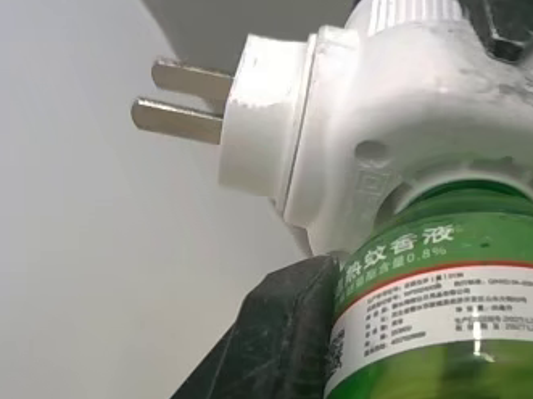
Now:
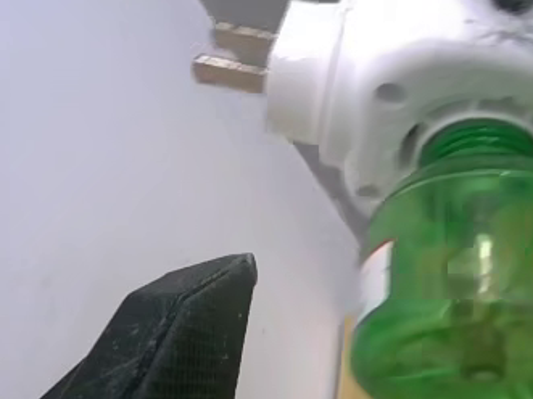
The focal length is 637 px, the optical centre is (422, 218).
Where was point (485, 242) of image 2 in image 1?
moved
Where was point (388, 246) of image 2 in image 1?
moved
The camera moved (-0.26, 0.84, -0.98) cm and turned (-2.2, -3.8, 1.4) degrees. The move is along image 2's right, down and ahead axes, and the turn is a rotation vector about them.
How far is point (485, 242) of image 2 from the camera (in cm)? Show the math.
Same point in image 1: it moved, so can't triangulate
Depth by eye ≈ 9.0 cm
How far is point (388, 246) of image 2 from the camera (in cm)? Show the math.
Same point in image 1: it moved, so can't triangulate
Depth by eye ≈ 9.6 cm
